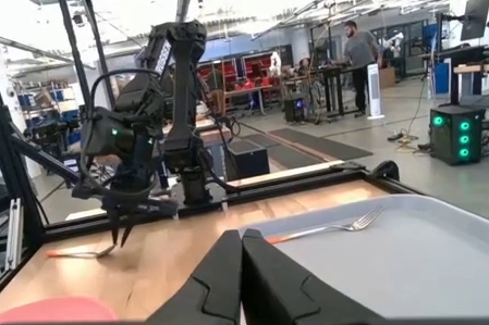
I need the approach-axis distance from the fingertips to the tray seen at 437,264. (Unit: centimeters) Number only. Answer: 26.7
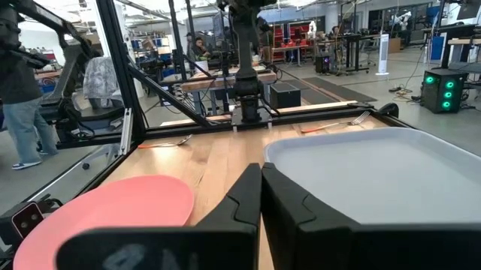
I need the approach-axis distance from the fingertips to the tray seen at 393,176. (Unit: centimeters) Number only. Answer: 27.0
